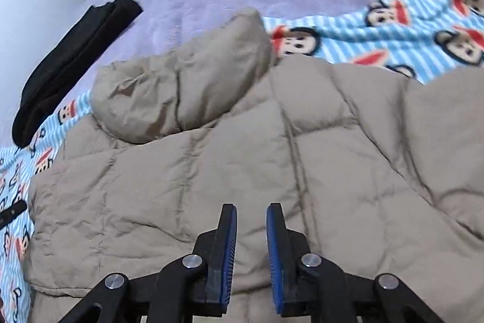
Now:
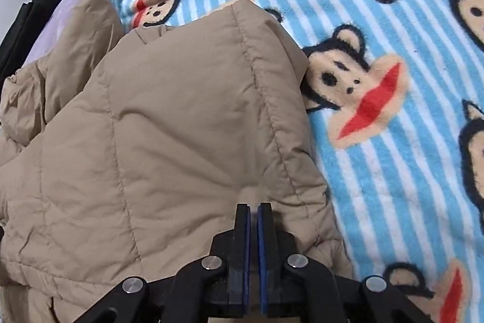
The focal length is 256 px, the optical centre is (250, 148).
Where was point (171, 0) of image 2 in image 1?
[311, 37]
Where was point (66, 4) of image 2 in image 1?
[160, 15]
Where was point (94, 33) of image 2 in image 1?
[260, 43]
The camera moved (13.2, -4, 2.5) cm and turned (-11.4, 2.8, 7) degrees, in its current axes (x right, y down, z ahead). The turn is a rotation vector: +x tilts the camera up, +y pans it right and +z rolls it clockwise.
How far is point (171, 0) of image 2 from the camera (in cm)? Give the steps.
In image 1: (311, 37)
Lens distortion: too large to triangulate
Depth by eye: about 24.5 cm
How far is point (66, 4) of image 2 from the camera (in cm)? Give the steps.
In image 1: (160, 15)
Lens distortion: too large to triangulate
Depth by eye: about 37.2 cm
